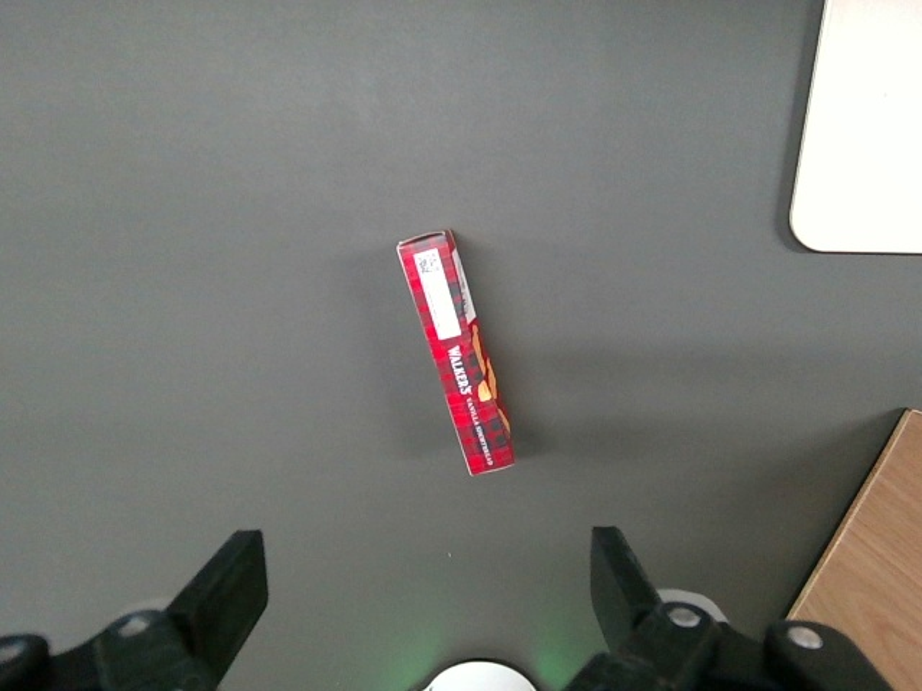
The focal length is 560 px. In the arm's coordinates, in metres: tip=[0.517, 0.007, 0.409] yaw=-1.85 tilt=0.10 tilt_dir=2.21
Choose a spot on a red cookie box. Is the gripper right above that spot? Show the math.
Red cookie box: pixel (461, 353)
Going straight down, the gripper lands at: (471, 324)
Offset right in the image ≈ -0.008 m
Offset up in the image ≈ -0.023 m
Image right, in the arm's axes = (cos(yaw), sin(yaw)) = (cos(-1.85), sin(-1.85)) = (-0.276, -0.961)
Image up, in the arm's axes = (-sin(yaw), cos(yaw)) = (0.961, -0.276)
Move = offset right × image right + offset up × image up = -0.008 × (-0.276, -0.961) + (-0.023) × (0.961, -0.276) = (-0.020, 0.014) m
Goal = tip + move = (0.517, 0.007) + (-0.020, 0.014) = (0.497, 0.021) m
Distance to move = √((-0.020)² + 0.014²) = 0.024 m
Lined up (within 0.02 m)? 0.024 ≥ 0.02, so no
